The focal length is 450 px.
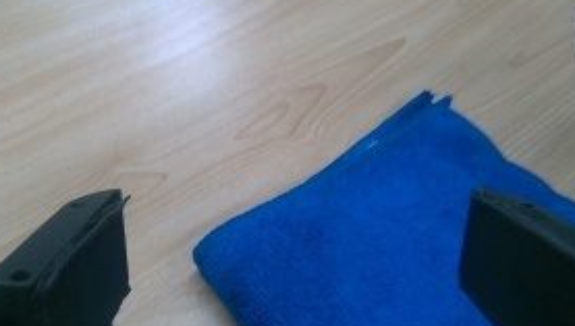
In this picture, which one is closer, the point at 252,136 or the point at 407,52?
the point at 252,136

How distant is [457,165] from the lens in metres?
0.212

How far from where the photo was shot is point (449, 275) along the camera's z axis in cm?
17.5

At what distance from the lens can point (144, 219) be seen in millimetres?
175

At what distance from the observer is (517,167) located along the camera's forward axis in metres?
0.217

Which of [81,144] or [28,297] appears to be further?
[81,144]

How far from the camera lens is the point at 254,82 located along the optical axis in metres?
0.236

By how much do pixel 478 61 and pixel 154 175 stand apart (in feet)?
0.658

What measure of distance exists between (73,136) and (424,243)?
0.157m

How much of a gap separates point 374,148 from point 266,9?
0.124 m

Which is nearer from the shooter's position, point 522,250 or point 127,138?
point 522,250

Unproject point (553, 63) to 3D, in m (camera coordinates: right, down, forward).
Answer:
(0.158, -0.059, 0.288)

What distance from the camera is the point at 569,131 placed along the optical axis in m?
0.249

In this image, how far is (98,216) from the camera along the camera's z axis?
0.084 meters

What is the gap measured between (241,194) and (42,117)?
100 millimetres

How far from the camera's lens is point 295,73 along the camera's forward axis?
0.807 ft

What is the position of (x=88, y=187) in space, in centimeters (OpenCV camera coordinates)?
(-8.3, 1.0, 17.9)

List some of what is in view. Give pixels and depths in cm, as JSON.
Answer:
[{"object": "cloth", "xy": [387, 283], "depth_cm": 16.8}]
